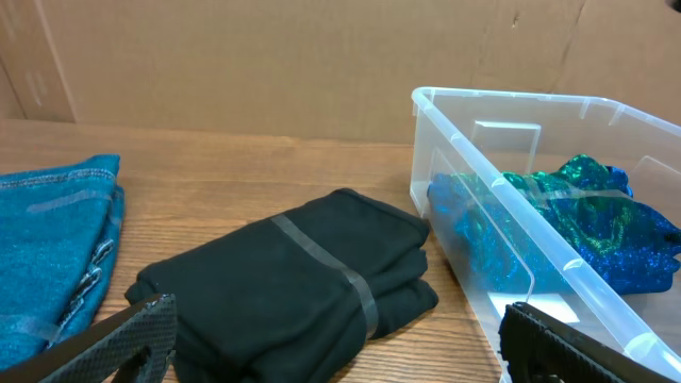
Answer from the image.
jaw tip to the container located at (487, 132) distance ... 0.421 meters
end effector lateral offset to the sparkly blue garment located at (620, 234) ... 0.262 meters to the right
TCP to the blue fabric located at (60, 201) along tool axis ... 0.217 meters
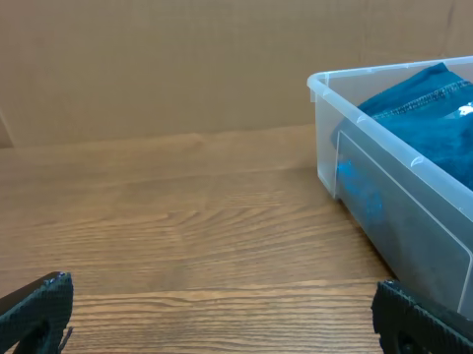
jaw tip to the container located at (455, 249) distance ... 0.175 meters
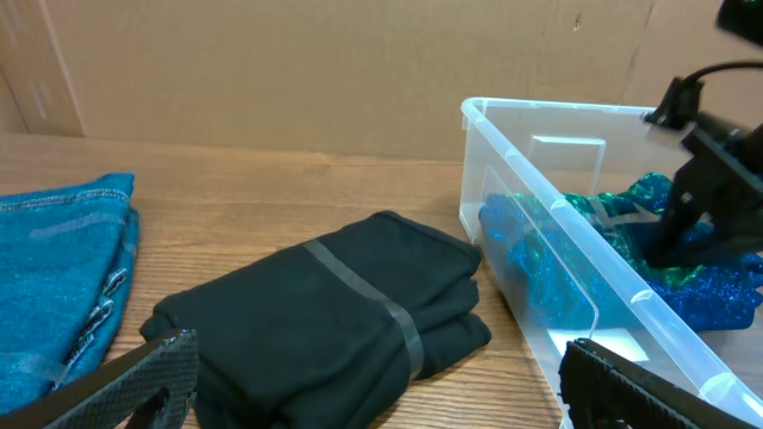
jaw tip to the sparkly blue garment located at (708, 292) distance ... 0.332 meters
